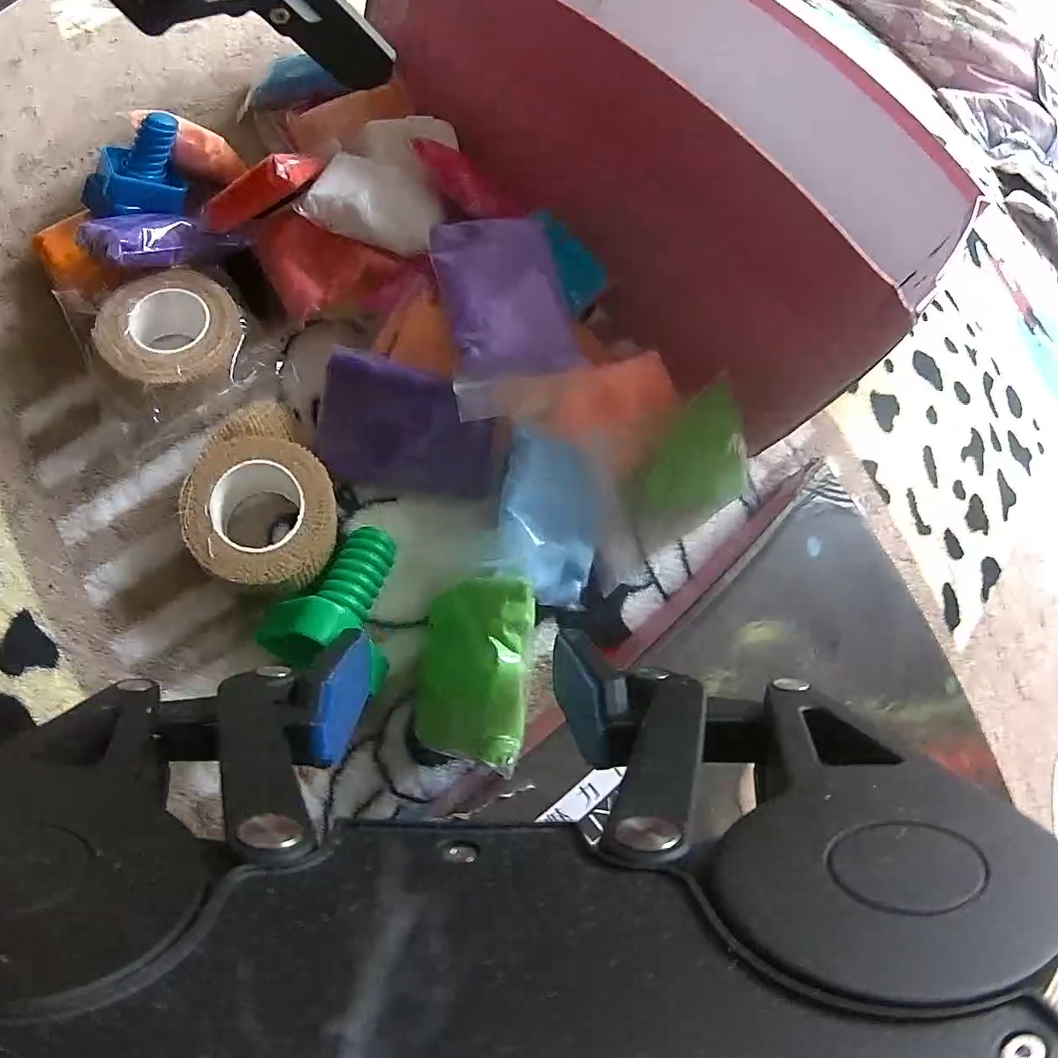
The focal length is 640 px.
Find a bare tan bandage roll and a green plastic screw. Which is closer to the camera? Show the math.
Bare tan bandage roll: at (259, 512), depth ≈ 20.1 cm
Green plastic screw: at (301, 628), depth ≈ 16.4 cm
Comparison: 16.4 < 20.1
Closer: green plastic screw
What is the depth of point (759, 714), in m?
0.086
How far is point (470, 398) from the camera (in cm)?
19.1
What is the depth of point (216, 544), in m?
0.172
